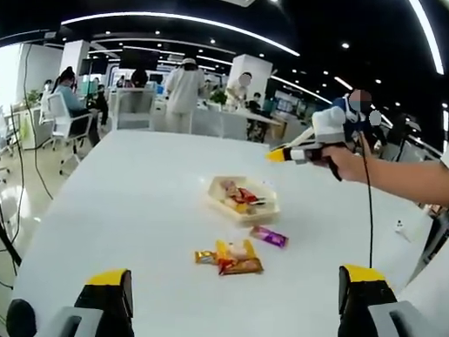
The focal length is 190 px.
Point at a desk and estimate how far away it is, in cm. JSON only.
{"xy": [140, 221], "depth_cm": 36.2}
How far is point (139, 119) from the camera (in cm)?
174.3
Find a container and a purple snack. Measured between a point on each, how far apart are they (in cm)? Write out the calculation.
Container: pixel (244, 198), depth ≈ 51.2 cm
Purple snack: pixel (269, 236), depth ≈ 39.9 cm
Difference across the image ≈ 9.2 cm
Depth difference = 51.2 - 39.9 = 11.3 cm
Total distance = √(difference across the image² + depth difference²) = √(9.2² + 11.3²) = 14.6 cm
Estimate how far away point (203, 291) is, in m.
0.260
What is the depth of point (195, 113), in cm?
210.4
